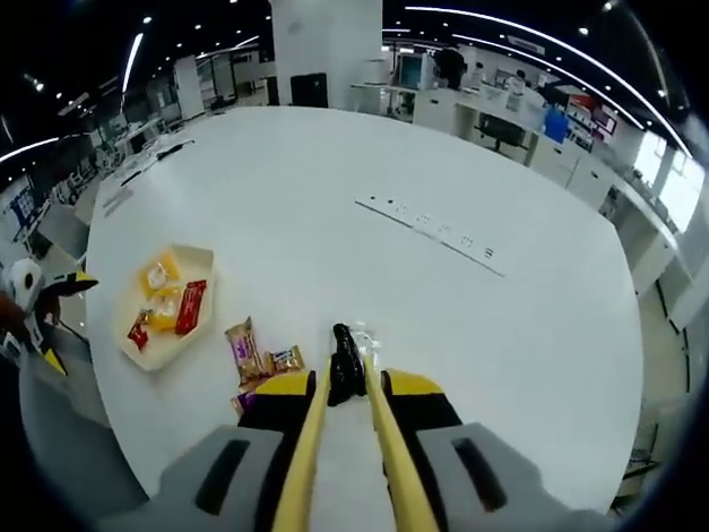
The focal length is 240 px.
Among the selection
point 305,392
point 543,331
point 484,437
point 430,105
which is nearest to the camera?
point 484,437

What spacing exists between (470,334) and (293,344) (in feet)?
0.70

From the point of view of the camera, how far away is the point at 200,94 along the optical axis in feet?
12.62

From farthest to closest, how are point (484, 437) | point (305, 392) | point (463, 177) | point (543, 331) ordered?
point (463, 177) → point (543, 331) → point (305, 392) → point (484, 437)

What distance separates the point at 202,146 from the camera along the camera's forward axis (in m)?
0.77

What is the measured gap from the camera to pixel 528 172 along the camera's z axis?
1.990ft

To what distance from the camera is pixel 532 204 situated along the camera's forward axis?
469 mm

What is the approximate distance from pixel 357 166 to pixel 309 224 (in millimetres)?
235

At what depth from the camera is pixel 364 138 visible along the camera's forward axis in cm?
67.8

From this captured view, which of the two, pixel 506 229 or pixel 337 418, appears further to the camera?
pixel 506 229

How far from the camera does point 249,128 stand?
851mm

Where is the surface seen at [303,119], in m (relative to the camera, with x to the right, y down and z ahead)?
(-0.219, -0.638, 0.880)

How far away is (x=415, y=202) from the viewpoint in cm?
44.0

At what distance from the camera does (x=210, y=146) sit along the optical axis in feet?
2.43

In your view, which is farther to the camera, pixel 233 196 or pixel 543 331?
pixel 233 196

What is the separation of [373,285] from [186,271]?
0.30 metres

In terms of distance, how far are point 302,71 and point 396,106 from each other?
4.543ft

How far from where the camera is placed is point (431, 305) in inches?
11.46

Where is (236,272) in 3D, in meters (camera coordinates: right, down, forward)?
(-0.175, 0.009, 0.324)

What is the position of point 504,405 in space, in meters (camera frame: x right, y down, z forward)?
(0.172, 0.159, 0.197)

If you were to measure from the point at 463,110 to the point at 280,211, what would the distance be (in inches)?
91.14

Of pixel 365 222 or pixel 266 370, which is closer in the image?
pixel 266 370

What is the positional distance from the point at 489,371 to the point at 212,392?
12.65 inches
